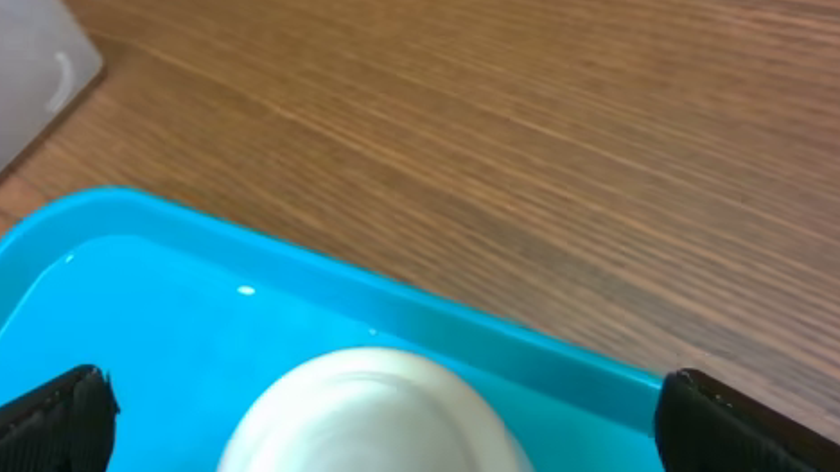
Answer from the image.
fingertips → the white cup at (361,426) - 0.012 metres
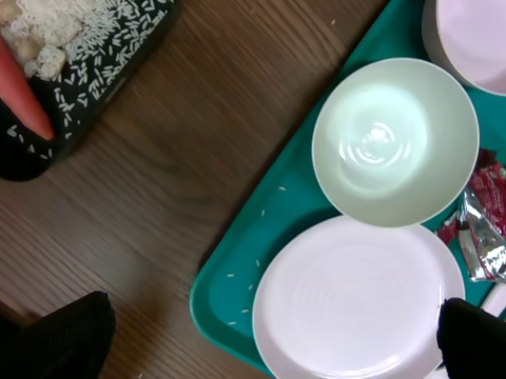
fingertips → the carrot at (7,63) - 0.257 metres
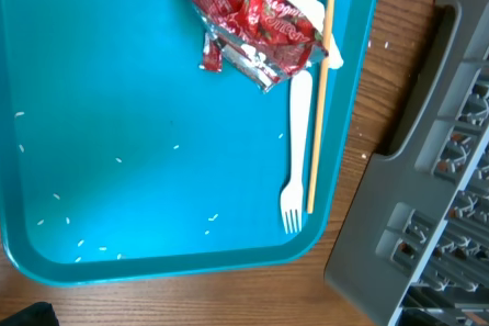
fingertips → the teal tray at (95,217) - 0.240 metres
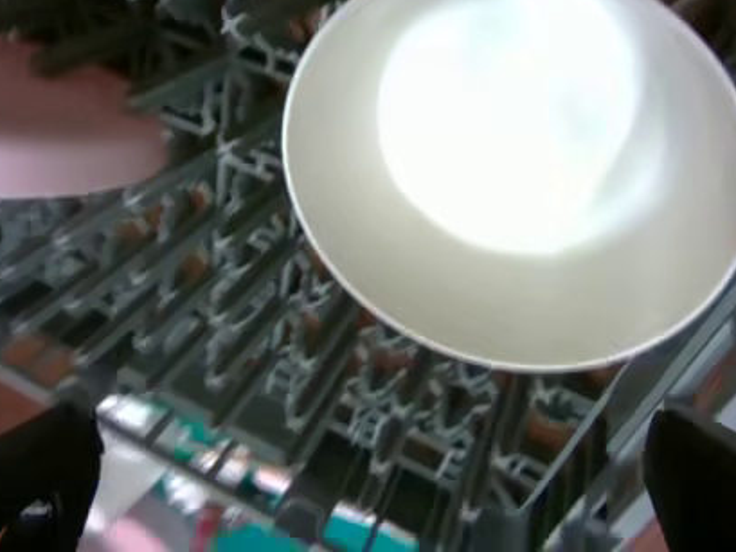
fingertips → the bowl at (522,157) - 0.120 metres
